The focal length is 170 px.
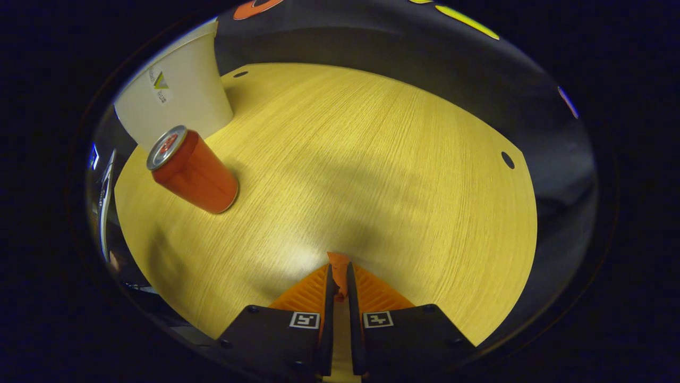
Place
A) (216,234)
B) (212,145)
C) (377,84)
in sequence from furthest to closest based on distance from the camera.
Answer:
(377,84) → (212,145) → (216,234)

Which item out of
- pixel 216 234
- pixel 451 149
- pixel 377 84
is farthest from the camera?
pixel 377 84

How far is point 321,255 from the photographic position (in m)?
0.165

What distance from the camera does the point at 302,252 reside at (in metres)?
0.165

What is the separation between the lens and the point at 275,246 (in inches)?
6.50

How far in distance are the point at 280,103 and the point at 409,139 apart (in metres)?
0.235

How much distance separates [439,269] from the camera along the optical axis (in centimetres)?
16.5

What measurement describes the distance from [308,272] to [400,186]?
0.155 metres

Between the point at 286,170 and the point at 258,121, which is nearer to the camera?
the point at 286,170

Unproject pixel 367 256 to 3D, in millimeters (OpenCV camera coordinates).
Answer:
(28, 71, 168)

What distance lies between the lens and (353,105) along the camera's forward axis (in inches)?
10.20

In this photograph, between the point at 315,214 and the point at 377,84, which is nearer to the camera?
the point at 315,214

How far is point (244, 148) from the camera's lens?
0.687ft

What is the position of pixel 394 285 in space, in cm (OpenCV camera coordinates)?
(5.9, 11.0, 15.8)

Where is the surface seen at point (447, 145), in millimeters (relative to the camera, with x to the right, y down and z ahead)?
(185, -101, 242)

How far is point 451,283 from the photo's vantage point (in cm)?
15.8

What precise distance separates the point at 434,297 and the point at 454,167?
21.5cm

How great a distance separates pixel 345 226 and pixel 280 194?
85 millimetres

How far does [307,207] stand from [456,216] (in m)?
0.195

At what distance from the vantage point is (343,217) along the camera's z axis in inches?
7.24

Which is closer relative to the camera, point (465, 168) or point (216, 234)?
point (216, 234)

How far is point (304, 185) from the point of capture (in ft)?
0.639

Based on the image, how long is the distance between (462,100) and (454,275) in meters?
0.453
